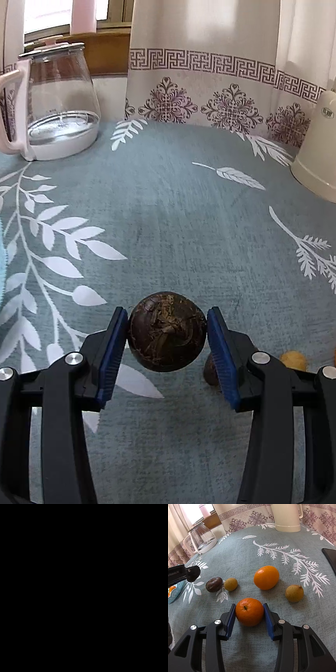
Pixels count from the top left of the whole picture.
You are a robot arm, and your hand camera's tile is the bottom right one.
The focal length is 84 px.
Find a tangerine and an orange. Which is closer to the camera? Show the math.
Tangerine: at (249, 612), depth ≈ 9.6 cm
Orange: at (266, 577), depth ≈ 12.7 cm
Comparison: 9.6 < 12.7
Closer to the camera: tangerine
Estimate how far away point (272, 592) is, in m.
0.137
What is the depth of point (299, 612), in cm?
10.0
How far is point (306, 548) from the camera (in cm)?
18.2
